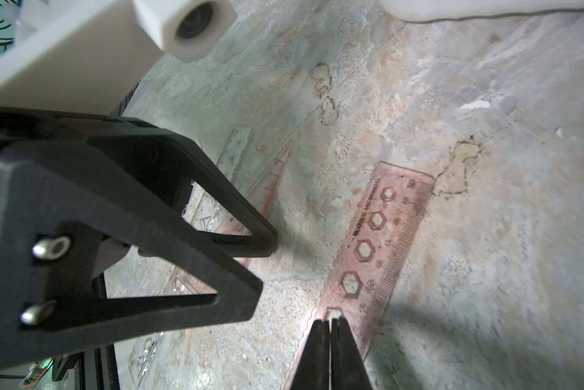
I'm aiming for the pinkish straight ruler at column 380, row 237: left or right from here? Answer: right
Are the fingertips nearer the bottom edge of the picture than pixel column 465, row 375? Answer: no
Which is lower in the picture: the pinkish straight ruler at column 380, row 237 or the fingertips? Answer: the fingertips
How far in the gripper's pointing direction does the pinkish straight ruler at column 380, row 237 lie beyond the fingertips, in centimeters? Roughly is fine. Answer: 3 centimeters
